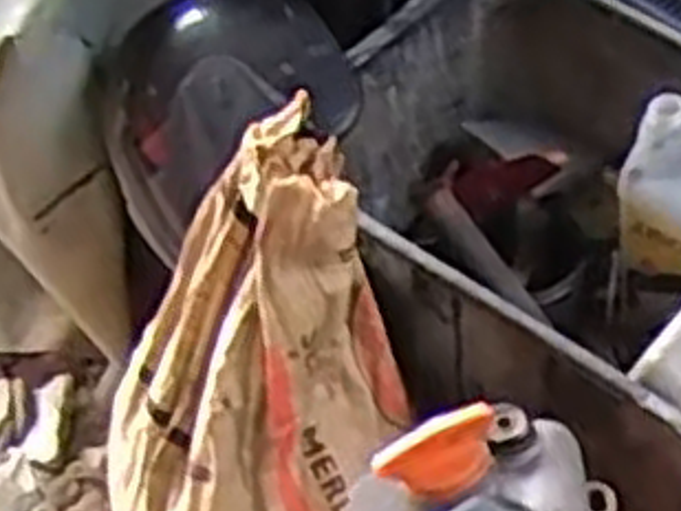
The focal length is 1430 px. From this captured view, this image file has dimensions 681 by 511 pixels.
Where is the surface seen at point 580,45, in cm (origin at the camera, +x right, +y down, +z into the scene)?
(25.3, -22.1, 150.3)

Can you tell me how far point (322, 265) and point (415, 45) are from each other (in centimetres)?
38.0

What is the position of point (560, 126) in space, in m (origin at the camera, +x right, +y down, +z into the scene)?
(0.242, -0.142, 1.569)

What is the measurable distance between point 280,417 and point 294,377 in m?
0.039

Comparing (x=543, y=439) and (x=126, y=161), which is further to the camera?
(x=126, y=161)

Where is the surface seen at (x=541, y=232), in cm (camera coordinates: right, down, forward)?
(21.9, -2.6, 155.7)

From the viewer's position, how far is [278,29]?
139.4 centimetres

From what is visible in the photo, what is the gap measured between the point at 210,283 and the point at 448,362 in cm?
27.6

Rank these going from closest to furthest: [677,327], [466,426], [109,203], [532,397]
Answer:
[466,426]
[677,327]
[532,397]
[109,203]

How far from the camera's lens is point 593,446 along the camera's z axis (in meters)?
1.208

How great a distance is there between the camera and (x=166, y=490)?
129.9 centimetres

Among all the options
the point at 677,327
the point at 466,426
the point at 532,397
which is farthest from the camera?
the point at 532,397

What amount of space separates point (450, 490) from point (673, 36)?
2.621 feet

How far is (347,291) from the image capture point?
121.9 centimetres

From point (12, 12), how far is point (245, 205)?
297 mm

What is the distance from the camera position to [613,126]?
1548 millimetres

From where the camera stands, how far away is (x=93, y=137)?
147.6 centimetres

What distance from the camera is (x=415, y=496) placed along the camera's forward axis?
0.800m

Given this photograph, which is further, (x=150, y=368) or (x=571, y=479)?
(x=150, y=368)

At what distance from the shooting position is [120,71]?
1.449m

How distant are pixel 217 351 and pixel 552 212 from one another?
48.8 cm

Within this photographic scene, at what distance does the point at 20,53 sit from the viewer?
1.336m
